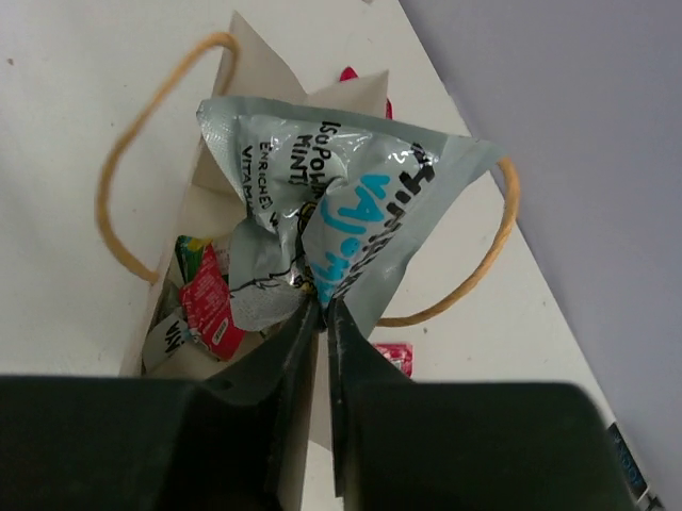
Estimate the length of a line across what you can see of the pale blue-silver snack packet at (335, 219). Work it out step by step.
Real size ≈ 5.9 cm
Edge pixels: (322, 305), (353, 113)
Apparent size = sqrt((353 - 322)^2 + (305 - 113)^2) = 194 px
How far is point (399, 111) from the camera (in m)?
0.570
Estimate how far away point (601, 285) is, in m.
0.552
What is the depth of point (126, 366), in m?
0.379
